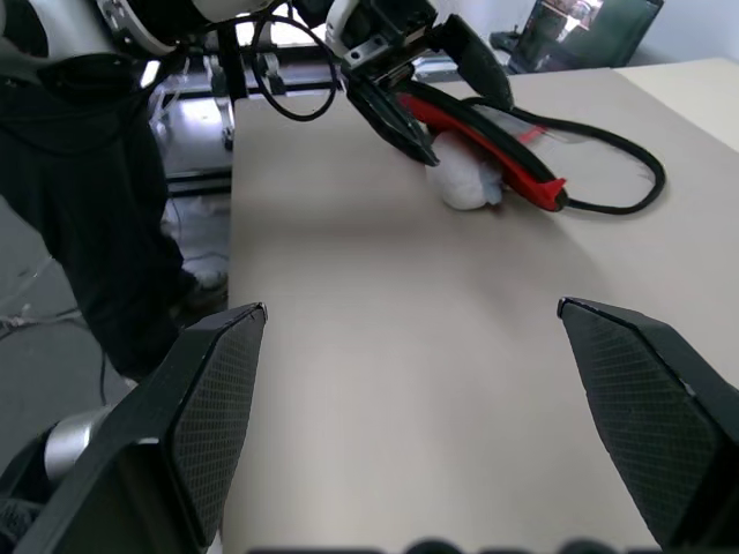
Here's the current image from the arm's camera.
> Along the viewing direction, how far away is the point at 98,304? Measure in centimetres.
about 84.6 centimetres
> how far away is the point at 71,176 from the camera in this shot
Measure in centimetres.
about 65.5 centimetres
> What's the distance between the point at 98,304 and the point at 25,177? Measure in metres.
about 0.288 metres
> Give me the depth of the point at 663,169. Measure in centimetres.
about 47.3 centimetres
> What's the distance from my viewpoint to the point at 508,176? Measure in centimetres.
about 38.8 centimetres
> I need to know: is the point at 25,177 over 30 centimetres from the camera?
yes
